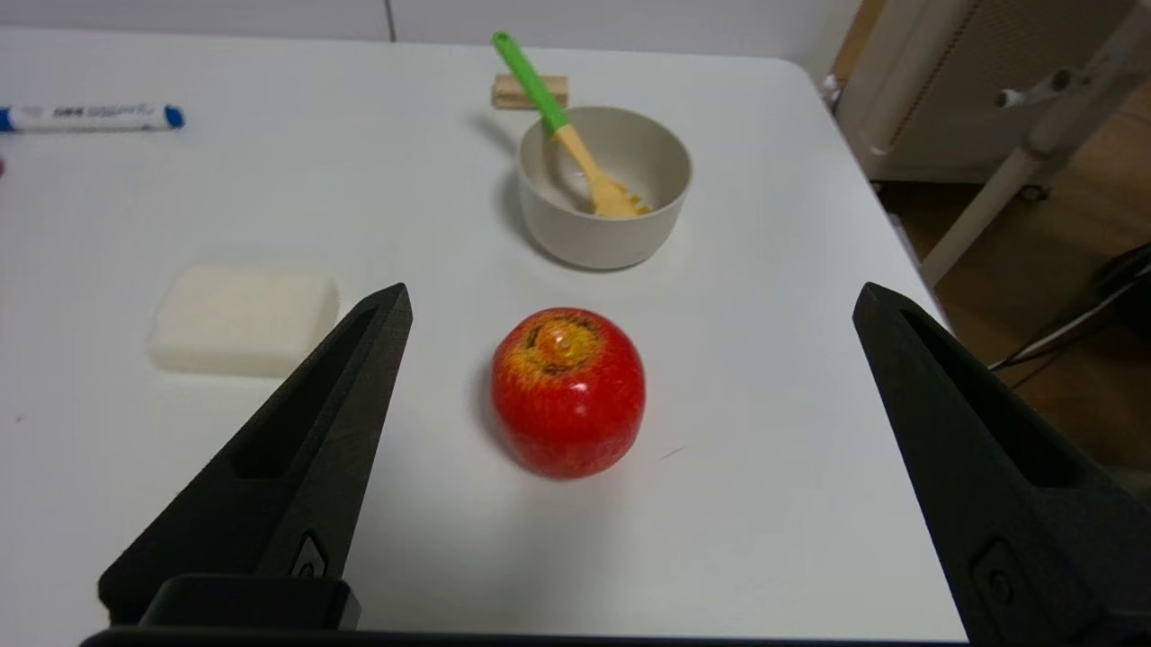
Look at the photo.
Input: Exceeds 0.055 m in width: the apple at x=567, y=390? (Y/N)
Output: Y
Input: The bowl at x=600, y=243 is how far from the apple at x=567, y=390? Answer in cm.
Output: 13.4 cm
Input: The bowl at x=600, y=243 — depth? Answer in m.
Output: 0.361 m
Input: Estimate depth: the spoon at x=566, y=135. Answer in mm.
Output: 392 mm
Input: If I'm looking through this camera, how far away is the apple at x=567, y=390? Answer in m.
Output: 0.256 m
